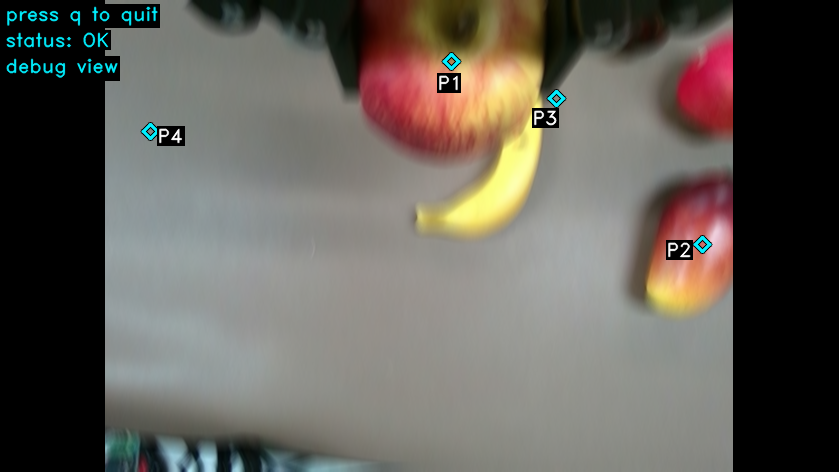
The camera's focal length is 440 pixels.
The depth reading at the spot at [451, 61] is 13 centimeters.
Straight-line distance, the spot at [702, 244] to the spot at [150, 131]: 50 centimeters.
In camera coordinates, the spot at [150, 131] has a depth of 41 centimeters.
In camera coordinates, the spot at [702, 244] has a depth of 34 centimeters.
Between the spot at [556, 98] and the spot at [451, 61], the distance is 30 centimeters.
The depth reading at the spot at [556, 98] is 39 centimeters.
